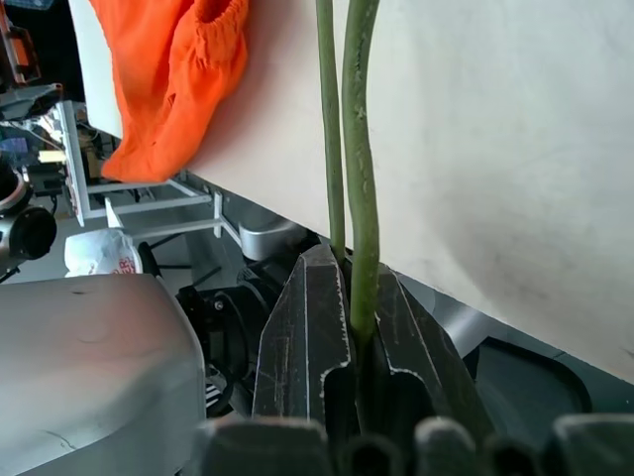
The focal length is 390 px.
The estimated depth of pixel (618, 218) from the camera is 84 millimetres.
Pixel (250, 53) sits 192 millimetres from the camera.
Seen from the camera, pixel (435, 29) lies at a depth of 112 millimetres.
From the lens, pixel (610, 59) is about 81 millimetres away.
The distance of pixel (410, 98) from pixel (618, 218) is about 66 millimetres.
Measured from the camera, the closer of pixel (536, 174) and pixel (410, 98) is pixel (536, 174).
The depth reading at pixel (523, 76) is 94 millimetres.
